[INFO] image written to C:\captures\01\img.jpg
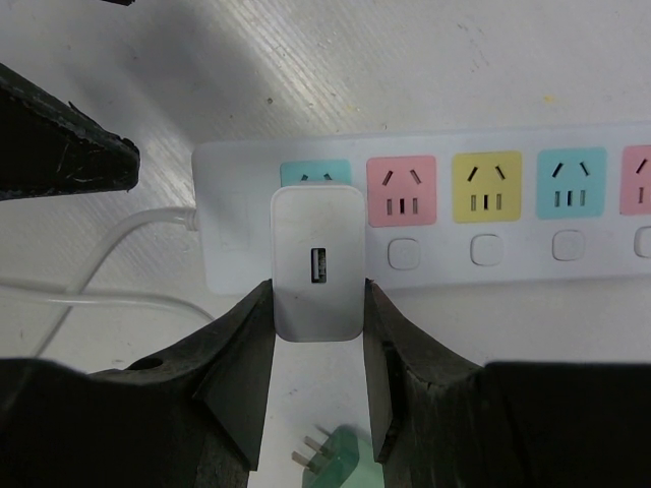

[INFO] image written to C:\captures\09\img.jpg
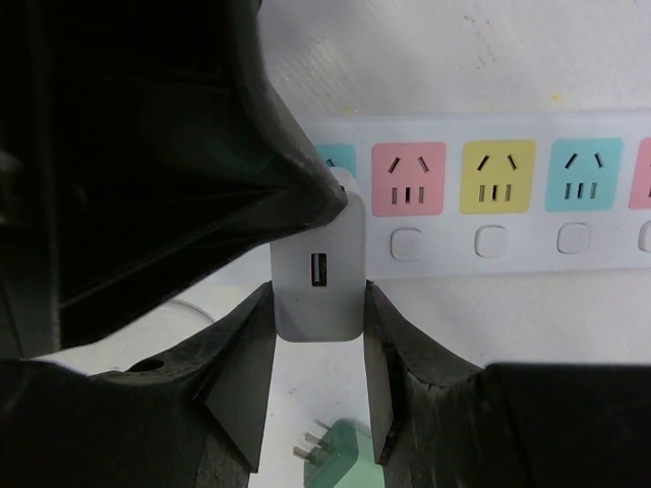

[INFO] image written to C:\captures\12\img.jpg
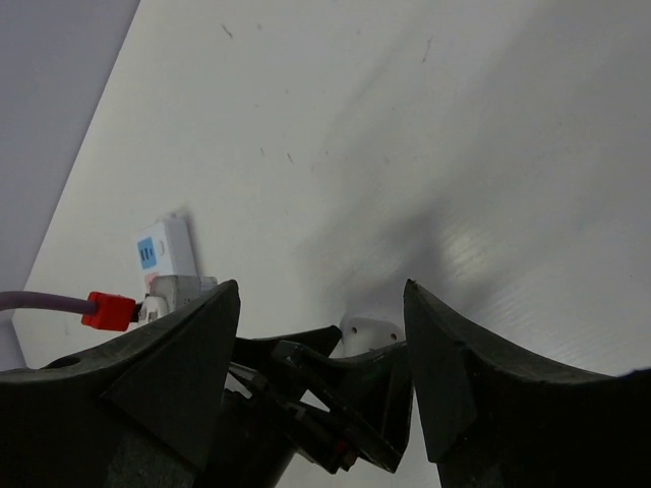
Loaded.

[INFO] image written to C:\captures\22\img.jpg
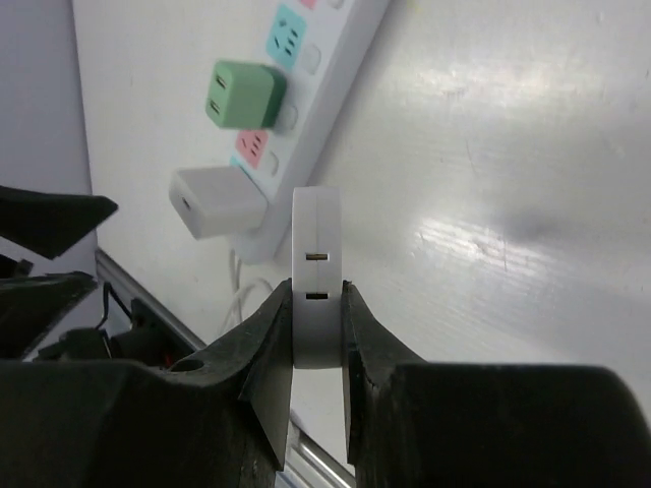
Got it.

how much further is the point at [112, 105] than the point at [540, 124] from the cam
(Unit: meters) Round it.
0.40 meters
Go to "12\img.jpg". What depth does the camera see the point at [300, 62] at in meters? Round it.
0.36 meters
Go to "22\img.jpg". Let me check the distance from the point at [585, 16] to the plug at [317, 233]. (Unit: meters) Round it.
0.16 meters
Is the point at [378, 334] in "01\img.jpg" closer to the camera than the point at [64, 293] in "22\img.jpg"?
yes
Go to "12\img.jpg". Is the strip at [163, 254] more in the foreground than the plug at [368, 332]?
no
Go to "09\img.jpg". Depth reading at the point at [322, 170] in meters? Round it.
0.09 meters
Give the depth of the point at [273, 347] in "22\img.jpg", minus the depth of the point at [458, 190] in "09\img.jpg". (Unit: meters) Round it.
-0.10 meters
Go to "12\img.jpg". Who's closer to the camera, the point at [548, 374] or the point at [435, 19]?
the point at [548, 374]
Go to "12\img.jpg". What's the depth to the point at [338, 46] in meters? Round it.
0.33 meters
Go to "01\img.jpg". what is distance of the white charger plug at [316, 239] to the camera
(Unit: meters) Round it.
0.13 meters
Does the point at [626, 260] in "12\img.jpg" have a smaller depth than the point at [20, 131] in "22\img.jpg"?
yes
